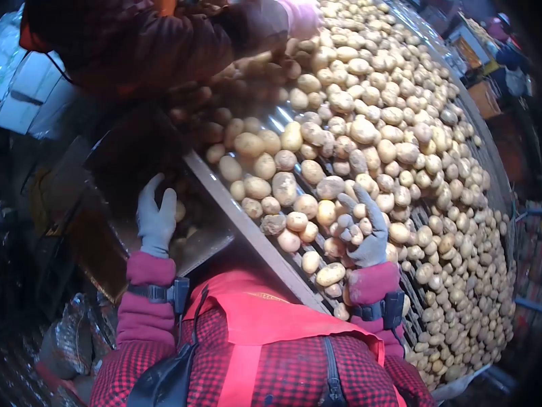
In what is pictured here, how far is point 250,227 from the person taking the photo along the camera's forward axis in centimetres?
37.7

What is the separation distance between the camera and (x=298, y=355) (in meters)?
0.158

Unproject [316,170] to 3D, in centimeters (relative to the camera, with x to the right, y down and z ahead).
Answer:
(9.1, -6.6, 40.8)

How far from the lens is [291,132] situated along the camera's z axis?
1.345ft

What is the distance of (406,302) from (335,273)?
25.8 centimetres

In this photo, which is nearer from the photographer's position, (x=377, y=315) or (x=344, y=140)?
(x=377, y=315)

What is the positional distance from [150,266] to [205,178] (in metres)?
0.188

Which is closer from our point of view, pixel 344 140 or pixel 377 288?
pixel 377 288

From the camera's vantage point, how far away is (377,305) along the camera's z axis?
31.7cm

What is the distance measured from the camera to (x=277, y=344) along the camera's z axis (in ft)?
0.576

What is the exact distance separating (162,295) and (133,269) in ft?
0.229

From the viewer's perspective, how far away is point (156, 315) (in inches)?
11.06

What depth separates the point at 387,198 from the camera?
40.5cm

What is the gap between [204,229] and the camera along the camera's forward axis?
1.900ft

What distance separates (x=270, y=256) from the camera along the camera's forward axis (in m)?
0.376

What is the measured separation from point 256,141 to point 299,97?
0.160m

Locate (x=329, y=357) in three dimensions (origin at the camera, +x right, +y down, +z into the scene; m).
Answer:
(0.060, 0.146, 0.154)

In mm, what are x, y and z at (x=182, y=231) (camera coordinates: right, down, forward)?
(-291, 93, 644)

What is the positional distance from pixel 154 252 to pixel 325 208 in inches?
12.88

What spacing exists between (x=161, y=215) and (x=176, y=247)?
32.3 centimetres
